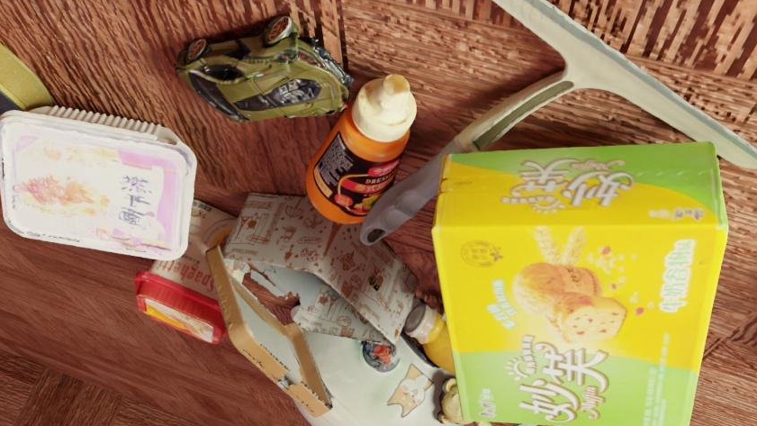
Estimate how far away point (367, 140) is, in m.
0.555
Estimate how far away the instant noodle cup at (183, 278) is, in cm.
90.6
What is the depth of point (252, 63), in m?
0.558
